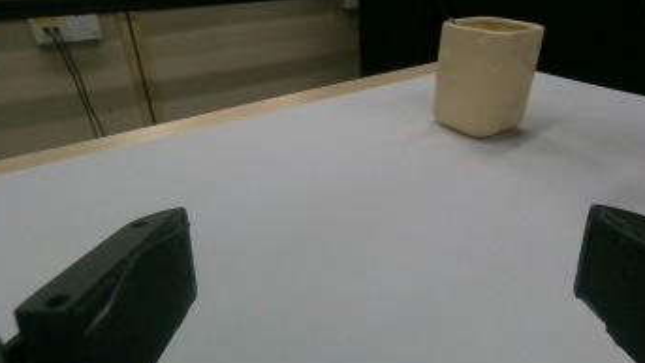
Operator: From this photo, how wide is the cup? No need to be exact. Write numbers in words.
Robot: ten centimetres
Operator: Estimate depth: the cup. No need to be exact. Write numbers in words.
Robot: thirty-eight centimetres
